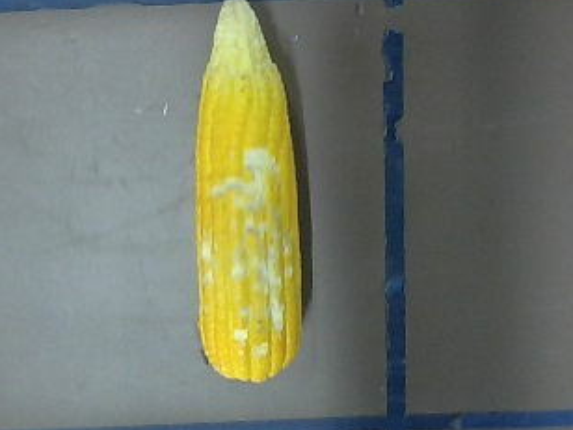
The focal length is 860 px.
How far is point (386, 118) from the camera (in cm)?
43.2
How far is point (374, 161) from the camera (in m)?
0.438
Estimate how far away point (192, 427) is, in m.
0.478
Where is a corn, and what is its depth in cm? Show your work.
Location: (246, 179)
Endpoints: (196, 192), (296, 187)
Span in pixels = sqrt((296 - 196)^2 + (192 - 187)^2) = 100 px
True span ≈ 4.7 cm
Distance = focal length * true span / span in pixels = 860 * 4.7 / 100 = 40.4 cm
